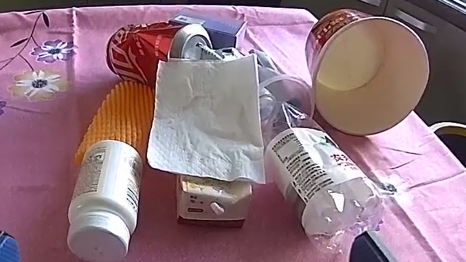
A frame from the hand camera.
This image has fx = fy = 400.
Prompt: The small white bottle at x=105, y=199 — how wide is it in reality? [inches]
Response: Close to 1.7 inches.

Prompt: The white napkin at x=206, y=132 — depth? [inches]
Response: It's about 12.8 inches away.

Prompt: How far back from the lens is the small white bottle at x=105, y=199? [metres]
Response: Its depth is about 0.248 metres.

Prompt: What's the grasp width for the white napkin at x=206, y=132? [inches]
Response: Looks like 3.5 inches.

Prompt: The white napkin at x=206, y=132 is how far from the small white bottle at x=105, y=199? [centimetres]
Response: Straight line: 11.1 centimetres.

